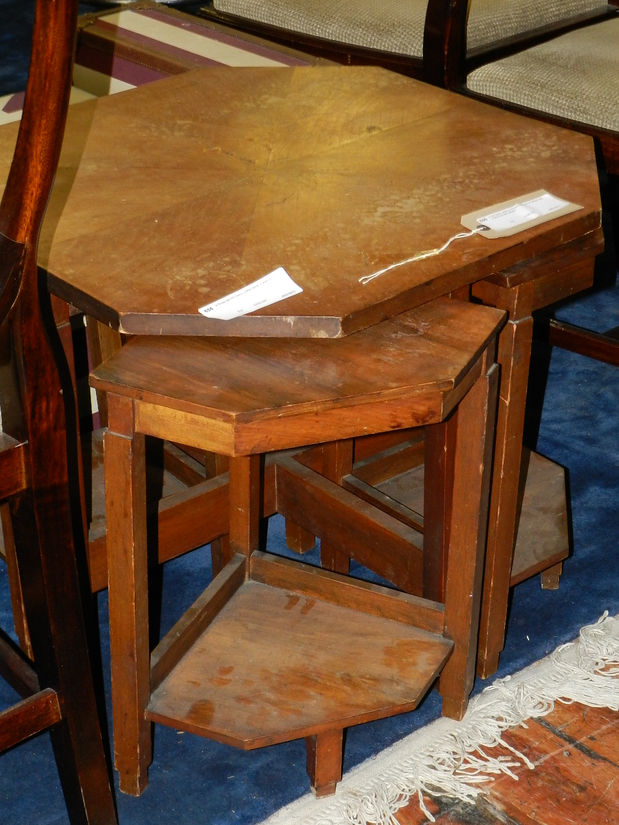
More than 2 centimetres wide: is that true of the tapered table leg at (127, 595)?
Yes.

